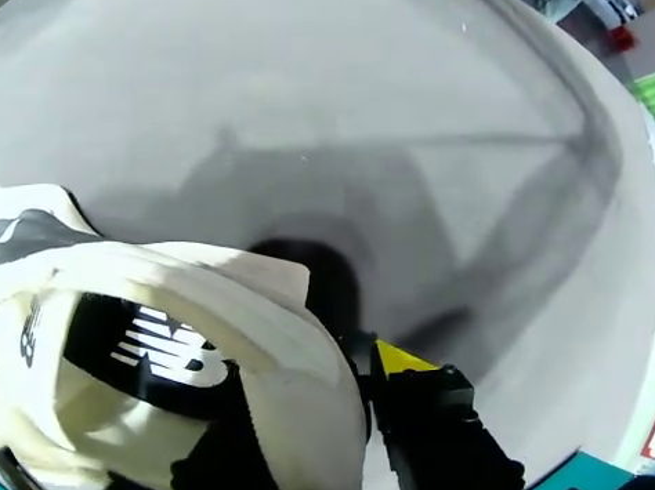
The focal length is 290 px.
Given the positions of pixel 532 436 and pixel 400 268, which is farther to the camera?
pixel 532 436

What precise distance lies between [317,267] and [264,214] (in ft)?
0.13

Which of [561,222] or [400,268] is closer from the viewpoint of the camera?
[400,268]

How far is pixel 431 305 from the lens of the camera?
6.57 inches

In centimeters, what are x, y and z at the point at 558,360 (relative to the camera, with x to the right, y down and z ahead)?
(21.5, 11.4, 19.7)

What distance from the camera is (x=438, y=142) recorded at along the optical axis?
170 mm

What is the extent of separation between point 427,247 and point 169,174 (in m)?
0.15

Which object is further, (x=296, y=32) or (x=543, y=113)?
(x=543, y=113)

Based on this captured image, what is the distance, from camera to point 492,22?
0.19 metres

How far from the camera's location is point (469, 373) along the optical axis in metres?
0.17

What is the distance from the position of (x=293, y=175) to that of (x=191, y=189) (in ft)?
0.18

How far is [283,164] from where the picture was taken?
0.15 meters

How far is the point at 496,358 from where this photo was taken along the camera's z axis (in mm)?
178

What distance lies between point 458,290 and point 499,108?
149 millimetres

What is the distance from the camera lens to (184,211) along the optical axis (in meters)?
0.14

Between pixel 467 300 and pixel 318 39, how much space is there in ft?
0.65

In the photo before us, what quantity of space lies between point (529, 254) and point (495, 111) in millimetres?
117

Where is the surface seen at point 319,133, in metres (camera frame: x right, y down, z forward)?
(-0.005, -0.062, 0.155)

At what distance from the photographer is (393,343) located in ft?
0.53

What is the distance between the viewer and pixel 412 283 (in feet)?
0.54

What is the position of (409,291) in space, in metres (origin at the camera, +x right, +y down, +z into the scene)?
(0.047, 0.028, 0.164)
